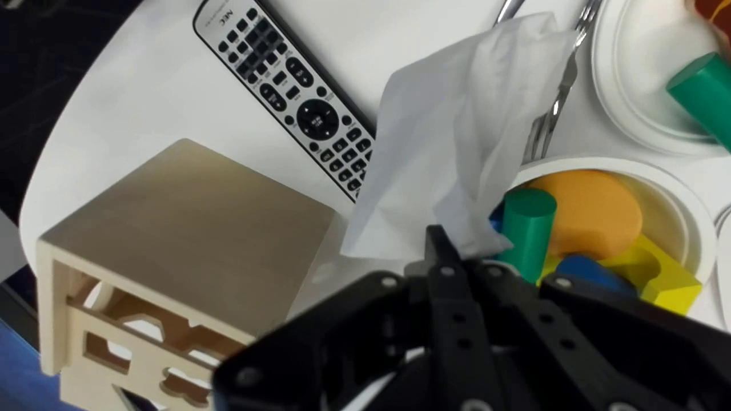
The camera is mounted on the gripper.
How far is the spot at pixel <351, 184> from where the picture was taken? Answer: Approximately 0.304 m
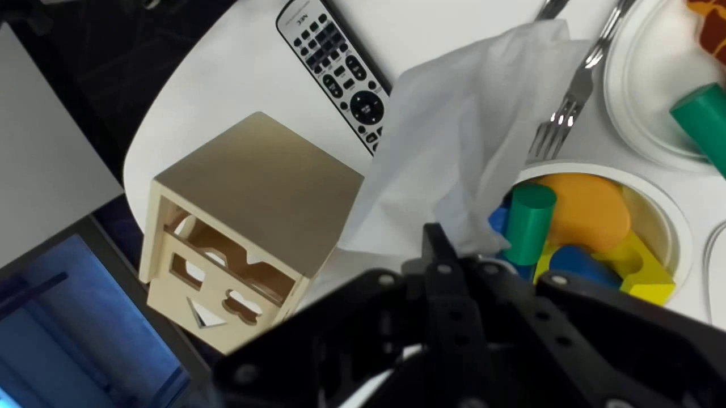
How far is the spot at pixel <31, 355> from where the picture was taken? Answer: Approximately 2.115 m
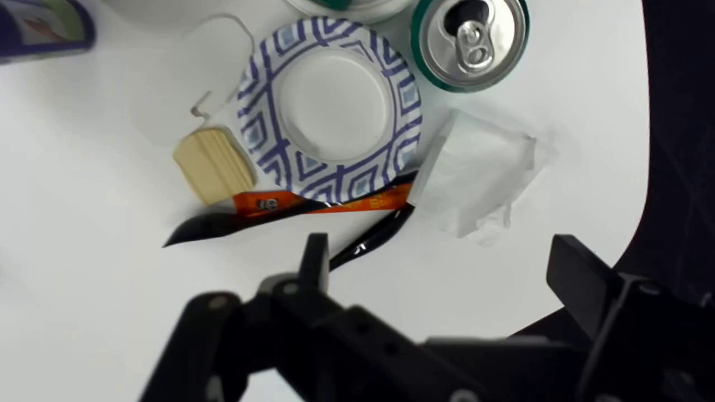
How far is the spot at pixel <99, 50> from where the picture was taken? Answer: Approximately 0.363 m
